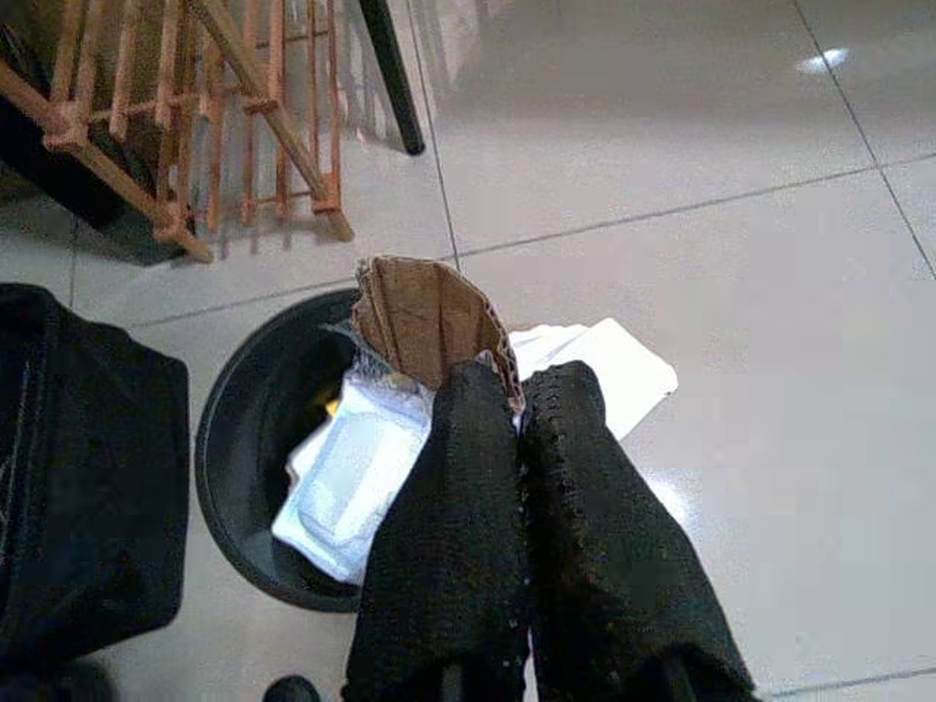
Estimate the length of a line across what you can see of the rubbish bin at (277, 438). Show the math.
Real span ≈ 21.6 cm
Opposite edges: (276, 597), (278, 314)
Apparent span = sqrt((278 - 276)^2 + (597 - 314)^2) = 283 px
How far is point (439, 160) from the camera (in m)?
0.806
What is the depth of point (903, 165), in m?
0.711
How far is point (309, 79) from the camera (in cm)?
84.3
